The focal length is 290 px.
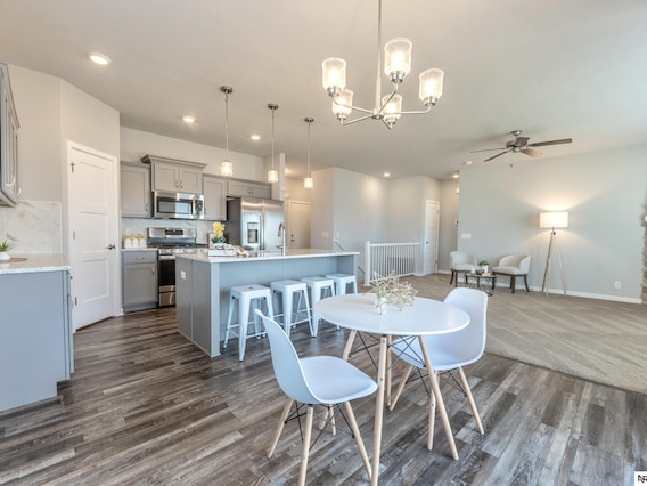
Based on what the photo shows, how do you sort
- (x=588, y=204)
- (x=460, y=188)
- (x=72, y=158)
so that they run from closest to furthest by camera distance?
(x=72, y=158) → (x=588, y=204) → (x=460, y=188)

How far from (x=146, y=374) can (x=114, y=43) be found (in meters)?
2.80

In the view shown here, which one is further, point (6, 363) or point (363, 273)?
point (363, 273)

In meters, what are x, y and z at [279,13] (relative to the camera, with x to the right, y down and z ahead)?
(-0.31, -1.65, 2.11)

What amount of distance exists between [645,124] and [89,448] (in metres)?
6.96

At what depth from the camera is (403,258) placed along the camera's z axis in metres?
7.77

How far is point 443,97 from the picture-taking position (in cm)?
336

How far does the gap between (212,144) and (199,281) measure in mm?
3256

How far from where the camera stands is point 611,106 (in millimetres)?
3555

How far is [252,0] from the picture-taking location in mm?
1999

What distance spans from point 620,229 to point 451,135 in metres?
3.72

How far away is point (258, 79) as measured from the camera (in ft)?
9.92

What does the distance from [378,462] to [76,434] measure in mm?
1758

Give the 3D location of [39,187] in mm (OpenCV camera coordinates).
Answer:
(-3000, -583, 3109)

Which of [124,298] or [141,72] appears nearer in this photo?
[141,72]

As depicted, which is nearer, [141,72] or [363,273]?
[141,72]

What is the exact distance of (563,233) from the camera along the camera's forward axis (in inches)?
231

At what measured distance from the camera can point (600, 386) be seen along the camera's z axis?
2.39m

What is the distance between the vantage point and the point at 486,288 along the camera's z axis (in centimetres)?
631

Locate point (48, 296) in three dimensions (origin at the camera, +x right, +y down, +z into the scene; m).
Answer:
(-1.96, 0.38, 2.10)

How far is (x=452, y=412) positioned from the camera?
2.02m

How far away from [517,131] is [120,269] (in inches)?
239

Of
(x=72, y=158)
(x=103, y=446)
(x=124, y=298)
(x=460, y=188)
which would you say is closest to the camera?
(x=103, y=446)
